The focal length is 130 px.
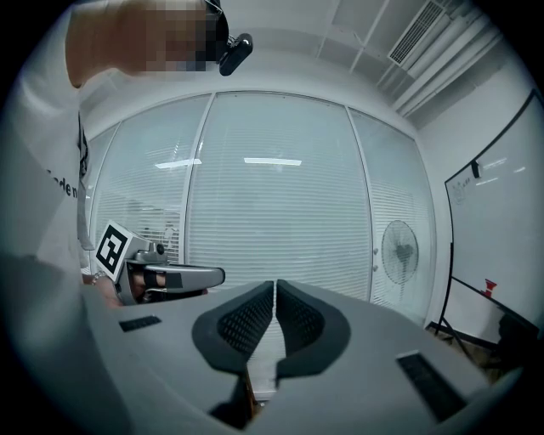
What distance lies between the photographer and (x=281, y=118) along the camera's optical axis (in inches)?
29.38

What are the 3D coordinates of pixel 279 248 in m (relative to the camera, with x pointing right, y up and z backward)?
(0.028, -0.160, -0.644)

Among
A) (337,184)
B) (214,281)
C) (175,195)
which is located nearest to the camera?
(214,281)

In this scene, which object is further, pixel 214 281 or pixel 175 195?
pixel 175 195

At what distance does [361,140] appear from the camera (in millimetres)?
784

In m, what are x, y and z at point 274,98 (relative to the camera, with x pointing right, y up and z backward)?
(0.003, 0.913, -0.771)

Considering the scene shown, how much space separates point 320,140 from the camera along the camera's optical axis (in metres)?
0.748

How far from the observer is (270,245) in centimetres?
64.2

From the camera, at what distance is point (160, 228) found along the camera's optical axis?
584mm

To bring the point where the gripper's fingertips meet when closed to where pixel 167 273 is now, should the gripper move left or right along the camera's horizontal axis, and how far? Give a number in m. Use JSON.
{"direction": "left", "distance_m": 0.129}

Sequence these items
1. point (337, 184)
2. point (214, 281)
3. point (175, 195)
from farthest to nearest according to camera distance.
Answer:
point (337, 184) > point (175, 195) > point (214, 281)

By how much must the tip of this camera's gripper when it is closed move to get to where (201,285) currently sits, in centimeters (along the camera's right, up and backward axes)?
(-8.9, -3.6, -3.8)

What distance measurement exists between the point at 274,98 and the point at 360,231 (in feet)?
3.681

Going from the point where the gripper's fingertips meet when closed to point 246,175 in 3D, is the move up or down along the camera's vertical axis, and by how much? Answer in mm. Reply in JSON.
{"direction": "up", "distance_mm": 283}

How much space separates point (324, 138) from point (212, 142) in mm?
729

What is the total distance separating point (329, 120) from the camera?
78.5 cm

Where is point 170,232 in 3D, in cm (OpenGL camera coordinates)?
(-56.7, -8.3, -59.0)

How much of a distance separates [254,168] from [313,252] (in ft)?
1.840

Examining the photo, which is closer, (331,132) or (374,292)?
(374,292)

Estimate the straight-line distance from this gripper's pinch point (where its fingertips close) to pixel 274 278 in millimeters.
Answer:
580

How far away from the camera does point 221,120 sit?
70.4cm

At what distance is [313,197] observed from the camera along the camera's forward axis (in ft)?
2.268

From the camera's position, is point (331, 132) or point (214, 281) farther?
point (331, 132)

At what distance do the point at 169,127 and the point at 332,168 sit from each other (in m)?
1.159

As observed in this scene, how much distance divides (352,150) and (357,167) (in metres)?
0.136

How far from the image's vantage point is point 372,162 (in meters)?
0.764

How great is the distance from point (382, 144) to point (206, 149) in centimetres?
136.4
